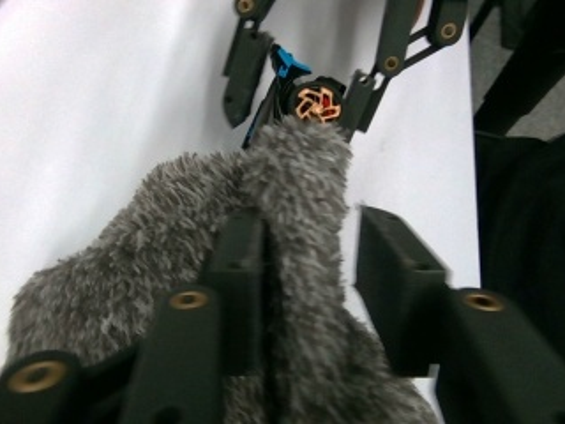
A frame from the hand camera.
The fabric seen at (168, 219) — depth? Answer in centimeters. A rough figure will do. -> The camera is 10 cm from the fabric seen at (168, 219).
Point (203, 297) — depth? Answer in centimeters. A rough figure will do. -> The camera is 7 cm from point (203, 297).
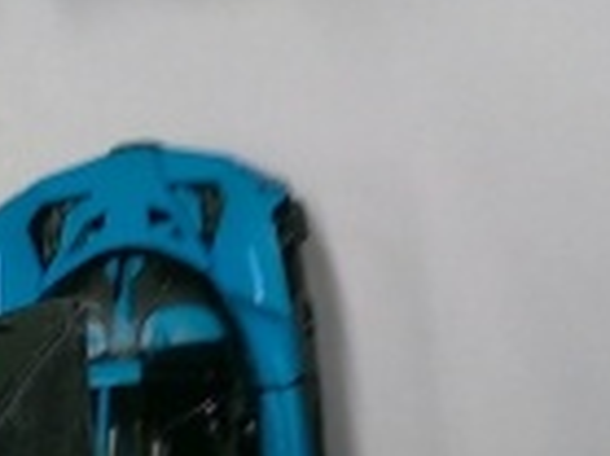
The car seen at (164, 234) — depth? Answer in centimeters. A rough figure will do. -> The camera is 18 cm from the car seen at (164, 234).
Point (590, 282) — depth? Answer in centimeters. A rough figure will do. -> The camera is 19 cm from point (590, 282).
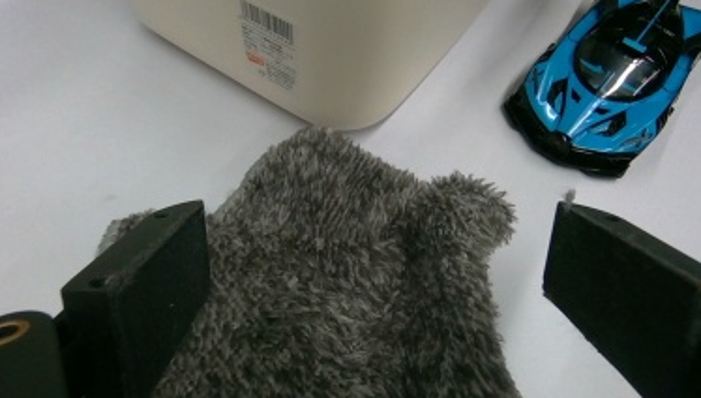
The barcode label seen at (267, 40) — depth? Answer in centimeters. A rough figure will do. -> The camera is 16 cm from the barcode label seen at (267, 40).
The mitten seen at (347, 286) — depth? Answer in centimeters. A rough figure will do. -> The camera is 14 cm from the mitten seen at (347, 286).
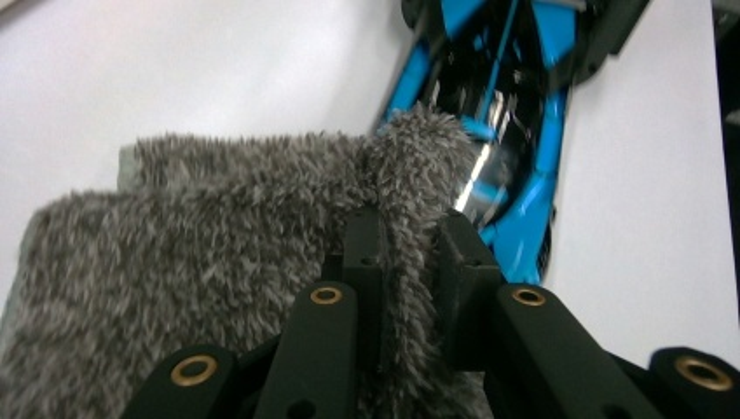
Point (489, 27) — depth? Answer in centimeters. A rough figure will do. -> The camera is 15 cm from point (489, 27).
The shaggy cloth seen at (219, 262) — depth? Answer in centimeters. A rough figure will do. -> The camera is 11 cm from the shaggy cloth seen at (219, 262).
